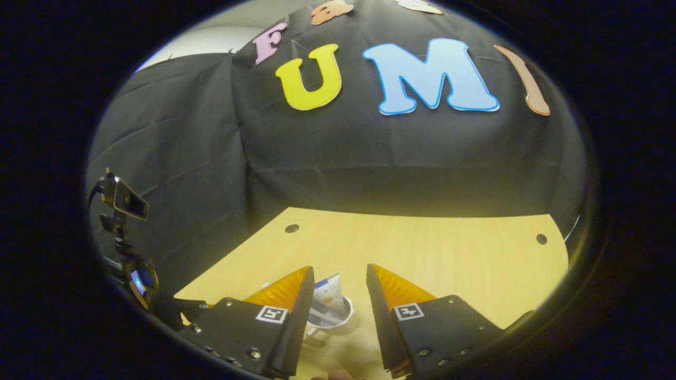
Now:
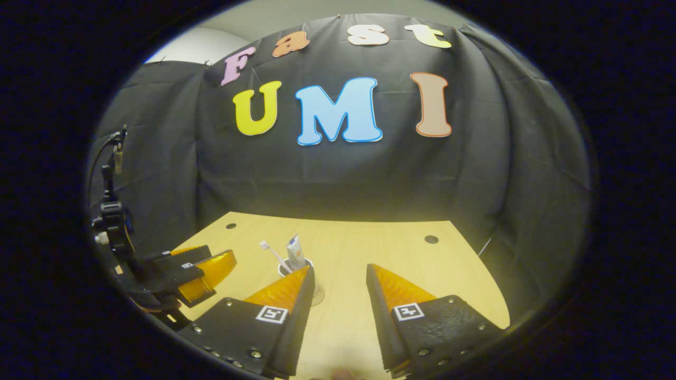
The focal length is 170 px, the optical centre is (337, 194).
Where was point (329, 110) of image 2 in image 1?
[419, 70]
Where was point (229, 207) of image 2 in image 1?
[289, 202]
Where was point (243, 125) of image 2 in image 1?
[295, 99]
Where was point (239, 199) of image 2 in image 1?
[300, 191]
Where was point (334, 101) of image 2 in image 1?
[422, 60]
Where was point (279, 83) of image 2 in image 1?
[334, 46]
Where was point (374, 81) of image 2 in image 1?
[462, 43]
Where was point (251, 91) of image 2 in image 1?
[298, 59]
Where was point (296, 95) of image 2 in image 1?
[363, 55]
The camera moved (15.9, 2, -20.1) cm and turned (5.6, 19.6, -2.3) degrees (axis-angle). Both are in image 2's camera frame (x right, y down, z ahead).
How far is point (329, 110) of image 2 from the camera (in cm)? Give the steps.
Same point in image 1: (419, 70)
Lens distortion: too large to triangulate
Estimated depth: about 61.8 cm
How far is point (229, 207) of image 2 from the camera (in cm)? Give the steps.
Same point in image 1: (289, 202)
Lens distortion: too large to triangulate
Estimated depth: about 90.9 cm
